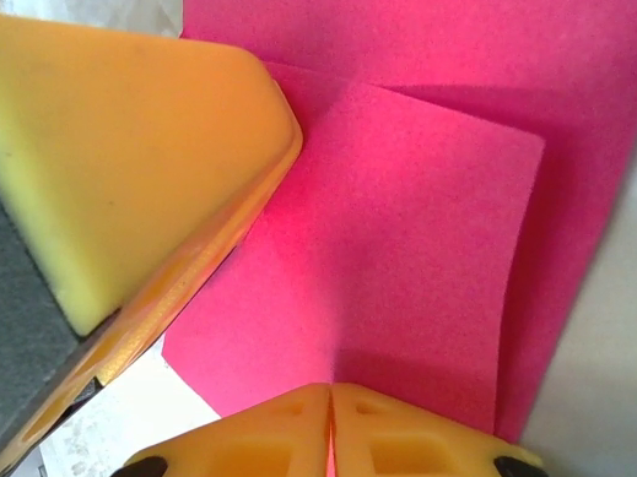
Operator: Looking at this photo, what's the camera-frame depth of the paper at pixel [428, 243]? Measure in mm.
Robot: Around 70 mm.
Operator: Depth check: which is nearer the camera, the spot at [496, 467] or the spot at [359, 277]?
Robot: The spot at [496, 467] is nearer the lens.
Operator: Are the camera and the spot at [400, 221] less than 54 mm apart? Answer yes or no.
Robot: No
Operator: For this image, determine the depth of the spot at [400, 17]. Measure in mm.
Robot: About 66 mm.
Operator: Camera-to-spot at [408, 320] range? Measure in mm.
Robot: That's 77 mm.
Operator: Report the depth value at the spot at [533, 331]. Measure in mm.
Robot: Somewhere near 62 mm.
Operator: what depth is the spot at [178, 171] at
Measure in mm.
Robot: Roughly 52 mm from the viewpoint.
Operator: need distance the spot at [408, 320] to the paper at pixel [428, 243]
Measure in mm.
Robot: Around 14 mm, point to point.
